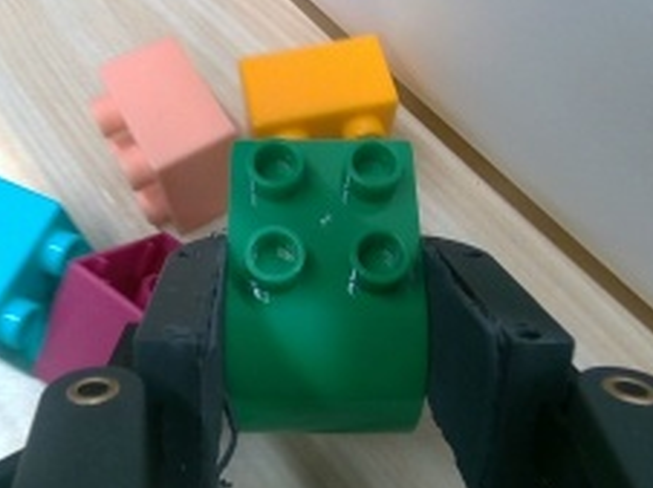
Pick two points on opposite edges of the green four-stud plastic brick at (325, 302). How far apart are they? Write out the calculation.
Real size: about 4.5 cm
Edge pixels: (325, 140), (325, 431)
Apparent size = 431 - 140 = 291 px
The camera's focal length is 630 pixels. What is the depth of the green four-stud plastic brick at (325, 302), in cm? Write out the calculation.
Distance from the camera = focal length * real size / apparent size = 630 * 4.5 / 291 = 9.7 cm
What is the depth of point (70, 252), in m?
0.13
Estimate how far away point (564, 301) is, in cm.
14.3
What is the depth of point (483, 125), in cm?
13.7
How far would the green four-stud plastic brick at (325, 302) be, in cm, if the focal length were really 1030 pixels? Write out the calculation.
Distance from the camera = focal length * real size / apparent size = 1030 * 4.5 / 291 = 15.9 cm
